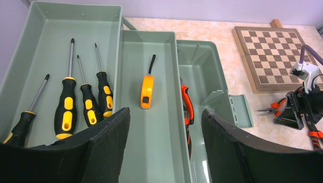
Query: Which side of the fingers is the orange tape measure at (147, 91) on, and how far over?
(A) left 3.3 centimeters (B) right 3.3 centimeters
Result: (A)
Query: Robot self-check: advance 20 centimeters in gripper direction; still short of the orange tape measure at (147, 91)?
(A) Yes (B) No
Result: (B)
